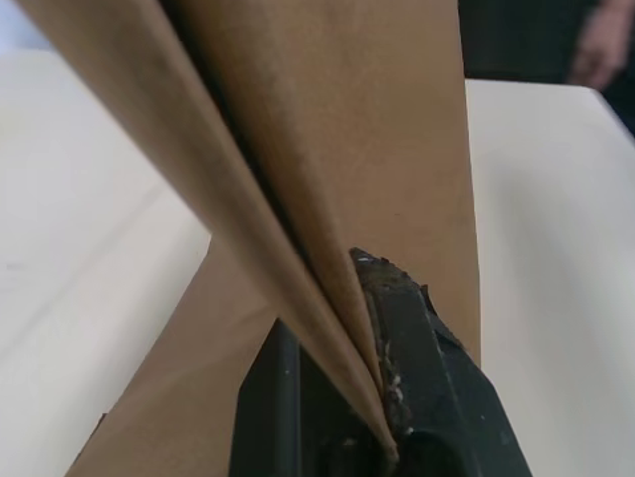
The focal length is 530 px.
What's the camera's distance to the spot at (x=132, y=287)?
Approximately 29.6cm
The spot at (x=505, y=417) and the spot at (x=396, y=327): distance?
Approximately 1.6cm
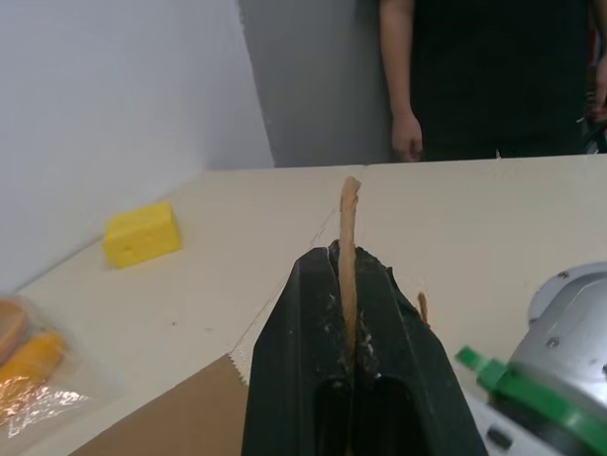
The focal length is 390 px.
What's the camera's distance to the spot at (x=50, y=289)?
Approximately 54.1cm
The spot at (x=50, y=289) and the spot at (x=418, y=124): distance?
Approximately 78.4cm
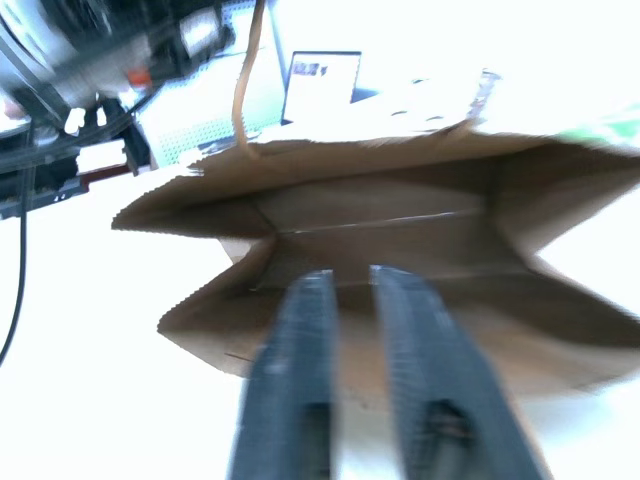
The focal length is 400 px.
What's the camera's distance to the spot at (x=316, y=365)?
Approximately 6.4cm
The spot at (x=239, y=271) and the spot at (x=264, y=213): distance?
Approximately 4.4cm
